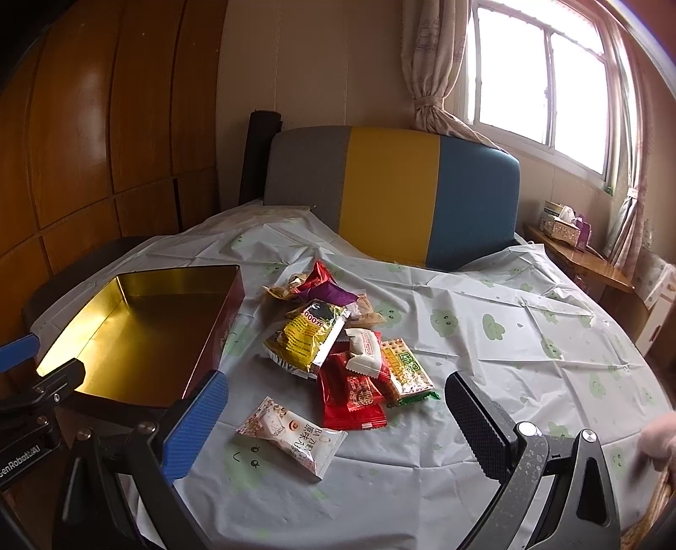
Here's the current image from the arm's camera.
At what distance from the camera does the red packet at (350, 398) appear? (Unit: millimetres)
Depth: 228 mm.
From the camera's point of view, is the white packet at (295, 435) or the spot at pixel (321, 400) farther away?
The spot at pixel (321, 400), it's more distant.
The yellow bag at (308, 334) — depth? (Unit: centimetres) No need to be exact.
28 cm or so.
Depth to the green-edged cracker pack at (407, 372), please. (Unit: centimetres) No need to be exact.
27 cm, roughly.
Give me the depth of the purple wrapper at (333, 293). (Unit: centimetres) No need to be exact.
Looks like 33 cm.
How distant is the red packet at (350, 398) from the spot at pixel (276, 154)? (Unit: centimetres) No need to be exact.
Looks like 113 cm.
